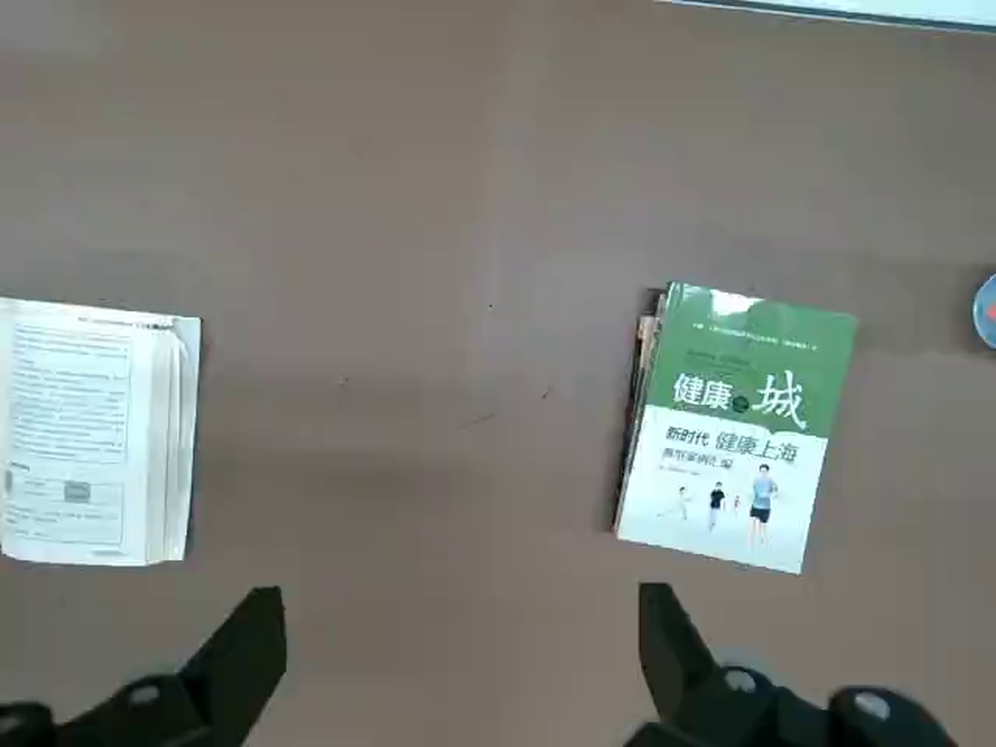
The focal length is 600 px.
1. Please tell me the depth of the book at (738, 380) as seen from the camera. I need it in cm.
approximately 54.1 centimeters
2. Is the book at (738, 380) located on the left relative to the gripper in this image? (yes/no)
no
